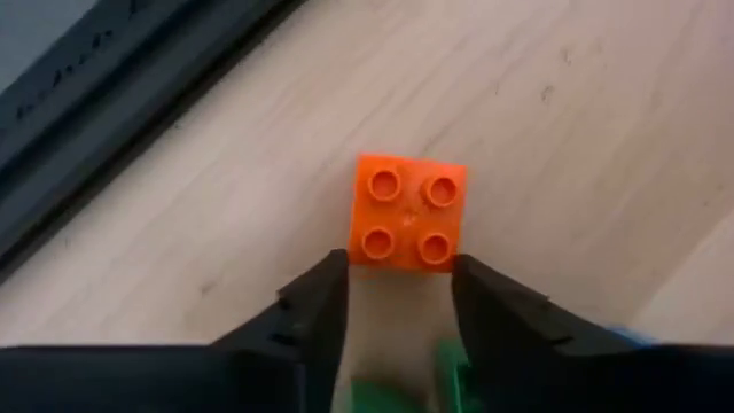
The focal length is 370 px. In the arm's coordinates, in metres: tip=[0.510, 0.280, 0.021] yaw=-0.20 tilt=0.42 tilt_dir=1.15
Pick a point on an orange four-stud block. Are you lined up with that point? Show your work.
Orange four-stud block: at (410, 212)
Spot straight below the gripper: (404, 274)
Gap right in the image ≈ 0.001 m
Gap up in the image ≈ 0.017 m
Image right, in the arm's axes = (cos(yaw), sin(yaw)) = (cos(-0.20), sin(-0.20)) = (0.980, -0.199)
Image up, in the arm's axes = (-sin(yaw), cos(yaw)) = (0.199, 0.980)
Move = gap right * image right + gap up * image up = 0.001 * (0.980, -0.199) + 0.017 * (0.199, 0.980) = (0.004, 0.016) m
New position = tip + move = (0.510, 0.280) + (0.004, 0.016) = (0.514, 0.296) m
Distance to move = sqrt(0.004^2 + 0.016^2) = 0.016 m
Lined up (within 0.02 m)? 0.016 < 0.02, so yes
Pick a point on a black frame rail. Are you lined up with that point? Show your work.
Black frame rail: at (103, 103)
Spot straight below the gripper: (404, 274)
Gap right in the image ≈ -0.086 m
Gap up in the image ≈ 0.049 m
Image right, in the arm's axes = (cos(yaw), sin(yaw)) = (cos(-0.20), sin(-0.20)) = (0.980, -0.199)
Image up, in the arm's axes = (-sin(yaw), cos(yaw)) = (0.199, 0.980)
Move = gap right * image right + gap up * image up = -0.086 * (0.980, -0.199) + 0.049 * (0.199, 0.980) = (-0.075, 0.065) m
New position = tip + move = (0.510, 0.280) + (-0.075, 0.065) = (0.435, 0.345) m
Distance to move = sqrt((-0.075)^2 + 0.065^2) = 0.099 m
Lined up (within 0.02 m)? 0.099 >= 0.02, so no
